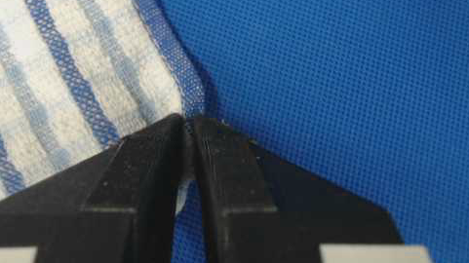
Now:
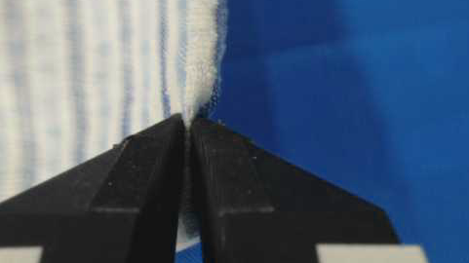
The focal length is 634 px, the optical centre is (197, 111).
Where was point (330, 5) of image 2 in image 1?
out of view
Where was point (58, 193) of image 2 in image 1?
on the gripper
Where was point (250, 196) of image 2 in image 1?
on the gripper
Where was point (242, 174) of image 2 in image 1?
on the gripper
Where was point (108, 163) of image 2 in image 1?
on the gripper
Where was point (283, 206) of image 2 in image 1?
on the gripper
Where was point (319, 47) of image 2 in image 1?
out of view
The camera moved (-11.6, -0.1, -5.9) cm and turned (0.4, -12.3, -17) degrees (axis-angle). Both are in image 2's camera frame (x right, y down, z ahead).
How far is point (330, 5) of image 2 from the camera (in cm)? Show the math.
In image 1: out of view, so can't triangulate
Estimated depth ≈ 25.5 cm
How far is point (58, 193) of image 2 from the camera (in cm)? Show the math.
In image 1: it moves with the camera, so can't triangulate
Estimated depth ≈ 9.3 cm
